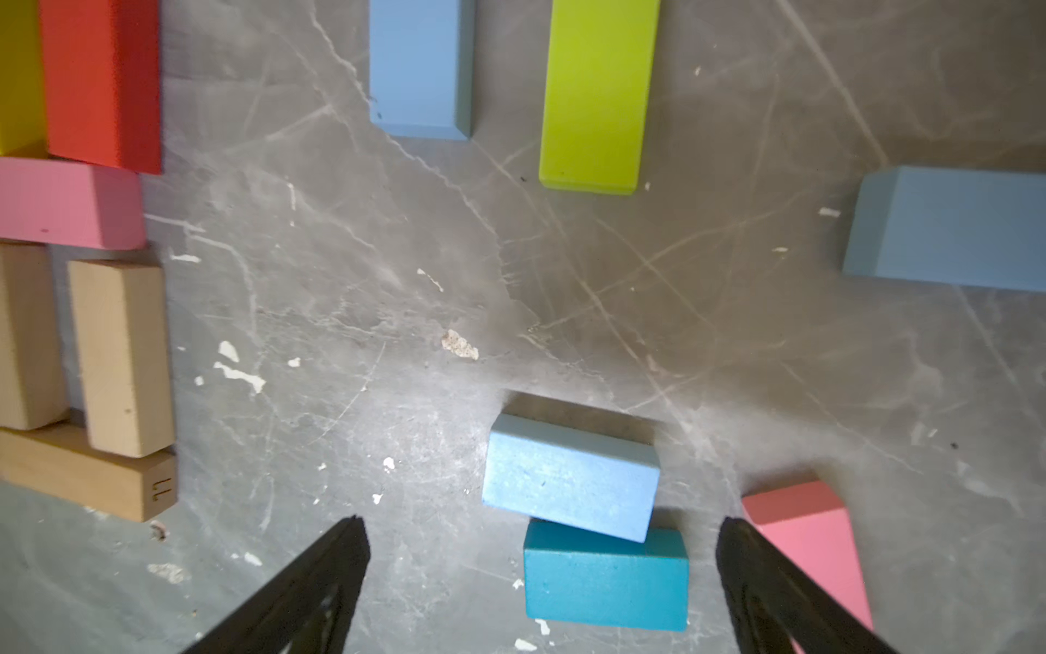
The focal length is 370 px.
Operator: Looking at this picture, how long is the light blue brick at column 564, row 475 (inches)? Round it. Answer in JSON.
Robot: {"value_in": 2}
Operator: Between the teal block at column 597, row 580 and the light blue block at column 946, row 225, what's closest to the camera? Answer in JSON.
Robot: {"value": "light blue block"}
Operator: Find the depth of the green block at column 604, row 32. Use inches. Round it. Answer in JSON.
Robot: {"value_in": 4}
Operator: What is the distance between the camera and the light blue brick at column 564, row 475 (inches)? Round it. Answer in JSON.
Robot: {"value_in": 5}
